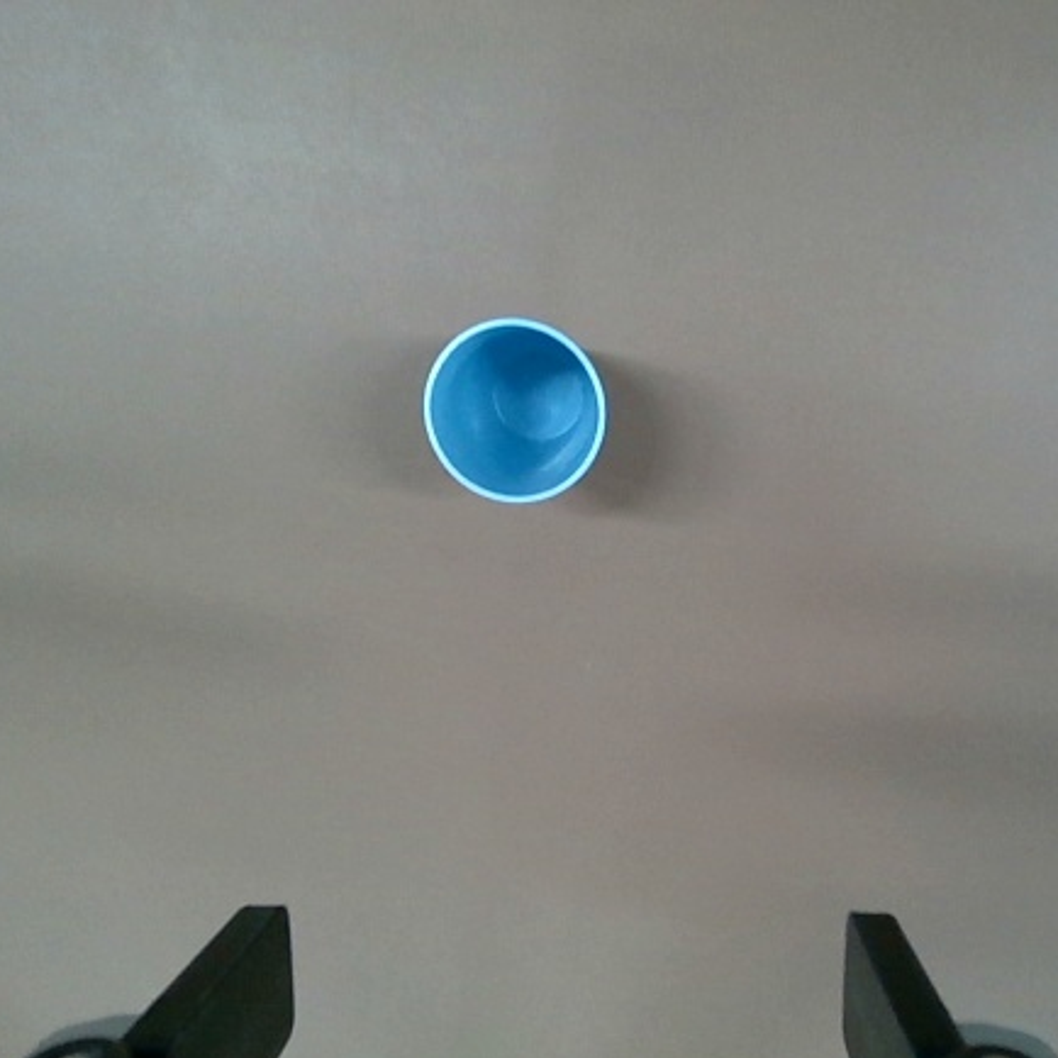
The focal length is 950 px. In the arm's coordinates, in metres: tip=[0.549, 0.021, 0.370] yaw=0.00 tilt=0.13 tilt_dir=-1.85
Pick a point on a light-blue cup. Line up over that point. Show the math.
Light-blue cup: pixel (518, 401)
Spot straight below the gripper: (637, 536)
Gap right in the image: about -0.061 m
Gap up in the image: about 0.075 m
Image right, in the arm's axes = (cos(yaw), sin(yaw)) = (cos(0.00), sin(0.00)) = (1.000, 0.000)
Image up, in the arm's axes = (-sin(yaw), cos(yaw)) = (0.000, 1.000)
Move = gap right * image right + gap up * image up = -0.061 * (1.000, 0.000) + 0.075 * (0.000, 1.000) = (-0.061, 0.075) m
Goal = tip + move = (0.549, 0.021) + (-0.061, 0.075) = (0.488, 0.096) m
Distance to move = sqrt((-0.061)^2 + 0.075^2) = 0.097 m
Already lined up (within 0.02 m)? 0.097 >= 0.02, so no
